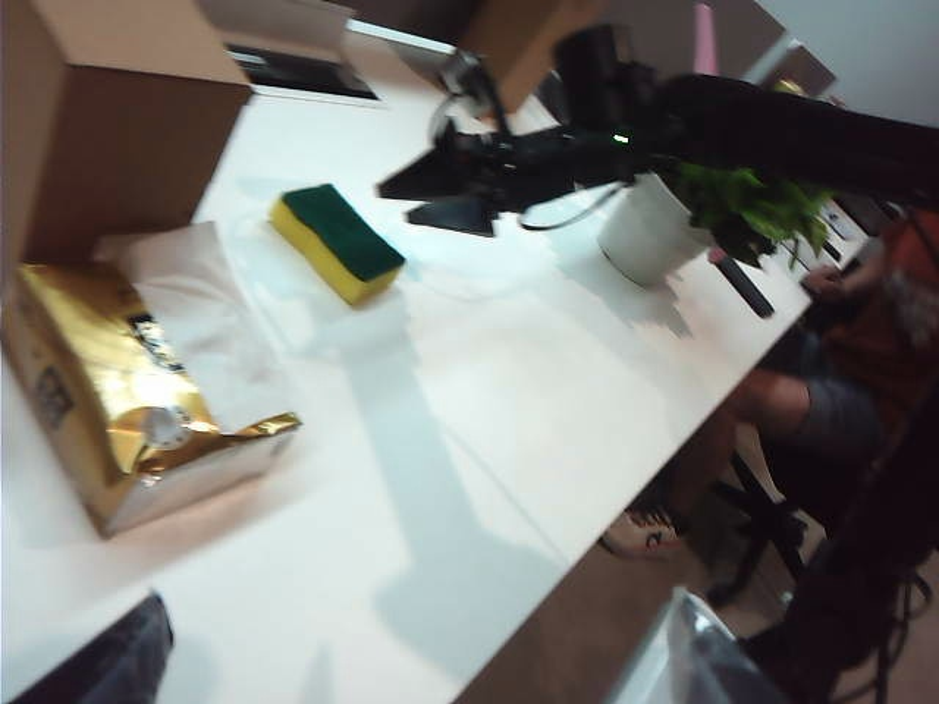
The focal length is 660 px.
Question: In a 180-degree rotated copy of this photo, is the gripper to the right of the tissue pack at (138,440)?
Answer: no

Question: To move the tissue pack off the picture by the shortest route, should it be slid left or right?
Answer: left

